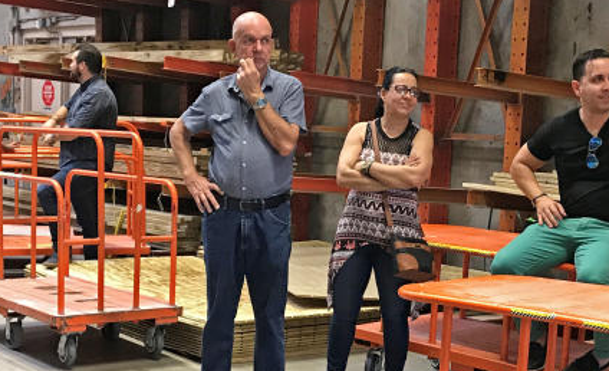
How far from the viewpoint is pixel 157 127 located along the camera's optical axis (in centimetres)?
1117

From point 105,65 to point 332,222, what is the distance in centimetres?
281

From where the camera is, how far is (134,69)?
10.3 meters

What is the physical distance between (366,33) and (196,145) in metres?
2.16

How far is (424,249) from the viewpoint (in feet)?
18.3

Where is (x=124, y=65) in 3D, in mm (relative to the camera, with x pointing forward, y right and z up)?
(10249, -1795, 1190)

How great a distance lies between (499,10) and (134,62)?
11.8 ft

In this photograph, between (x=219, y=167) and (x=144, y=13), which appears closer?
(x=219, y=167)

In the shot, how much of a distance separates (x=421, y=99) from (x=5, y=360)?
3169 mm

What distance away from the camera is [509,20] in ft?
29.4

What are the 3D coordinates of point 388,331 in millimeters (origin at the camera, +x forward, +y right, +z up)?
(5705, 463, -808)

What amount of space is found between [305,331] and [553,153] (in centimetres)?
219

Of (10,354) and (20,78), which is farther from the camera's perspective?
(20,78)

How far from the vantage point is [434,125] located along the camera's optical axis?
9.19 meters

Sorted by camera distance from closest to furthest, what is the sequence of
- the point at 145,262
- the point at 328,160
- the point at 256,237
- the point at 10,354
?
1. the point at 256,237
2. the point at 10,354
3. the point at 145,262
4. the point at 328,160

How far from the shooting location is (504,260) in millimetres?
5552

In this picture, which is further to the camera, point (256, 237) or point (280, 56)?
point (280, 56)

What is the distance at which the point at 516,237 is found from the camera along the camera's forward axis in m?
5.91

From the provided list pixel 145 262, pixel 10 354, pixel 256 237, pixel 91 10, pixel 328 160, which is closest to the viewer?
pixel 256 237

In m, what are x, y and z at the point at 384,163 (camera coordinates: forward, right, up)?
(5.59, 0.43, 0.12)

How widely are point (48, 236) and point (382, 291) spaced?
4488 millimetres

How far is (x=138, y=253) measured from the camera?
6340 millimetres

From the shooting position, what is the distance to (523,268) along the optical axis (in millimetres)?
5484
